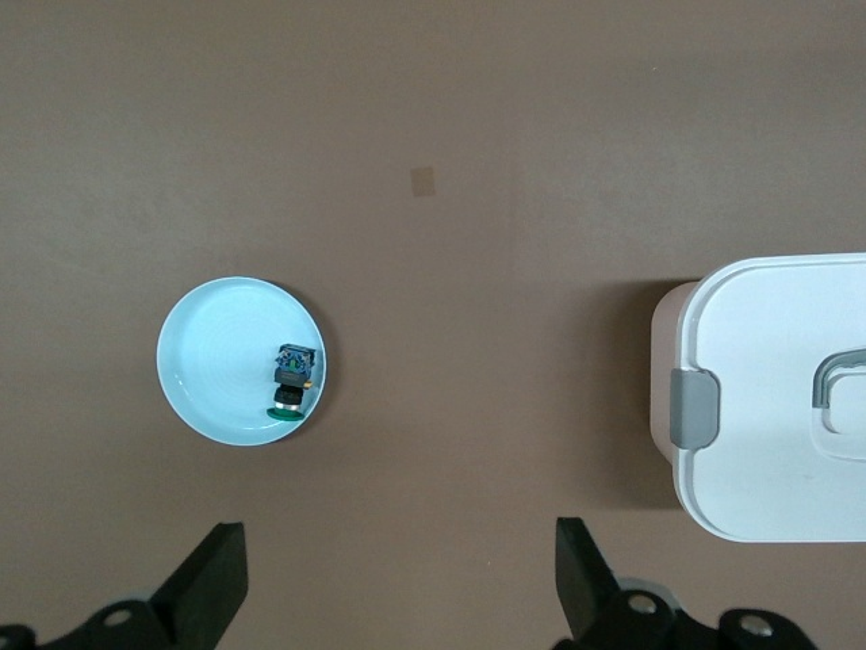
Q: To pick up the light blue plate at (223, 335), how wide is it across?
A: 18.2 cm or so.
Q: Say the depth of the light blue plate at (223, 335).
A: About 57.4 cm.
